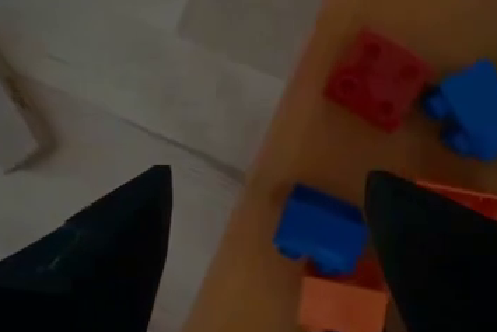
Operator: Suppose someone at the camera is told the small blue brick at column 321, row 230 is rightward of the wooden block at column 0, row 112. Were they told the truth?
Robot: yes
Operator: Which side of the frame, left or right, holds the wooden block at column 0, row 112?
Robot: left
